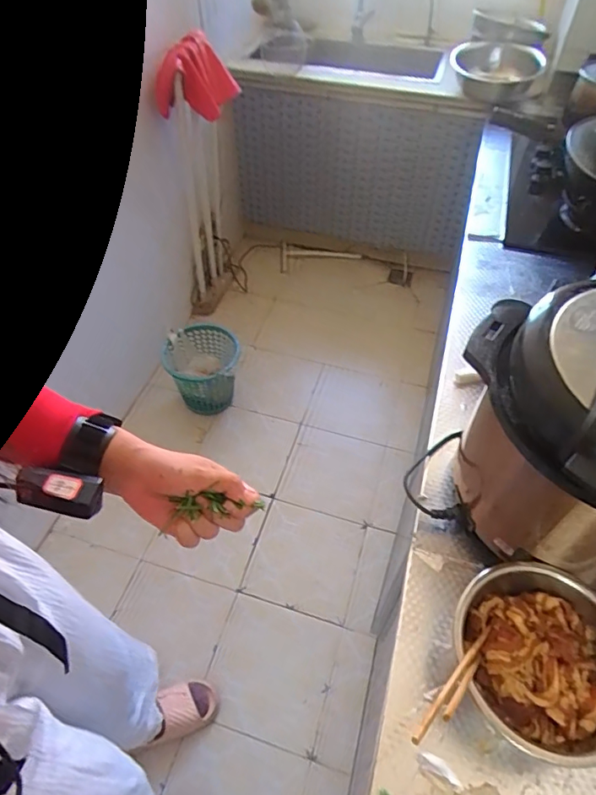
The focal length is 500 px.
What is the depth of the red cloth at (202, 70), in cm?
149.6
